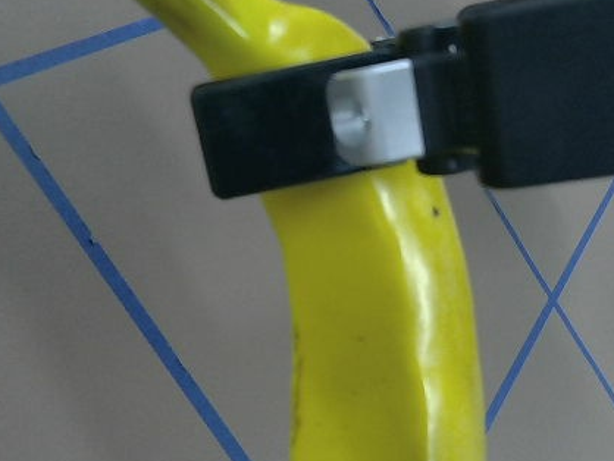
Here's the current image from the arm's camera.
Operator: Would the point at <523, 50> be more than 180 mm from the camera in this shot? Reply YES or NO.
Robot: NO
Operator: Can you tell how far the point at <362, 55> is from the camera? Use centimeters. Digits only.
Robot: 12.0
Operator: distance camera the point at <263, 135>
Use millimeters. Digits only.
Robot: 124
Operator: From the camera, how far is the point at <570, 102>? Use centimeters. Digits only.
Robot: 10.1
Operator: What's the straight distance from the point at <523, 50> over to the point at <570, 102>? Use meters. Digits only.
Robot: 0.011
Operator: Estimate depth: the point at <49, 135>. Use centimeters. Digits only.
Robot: 39.1
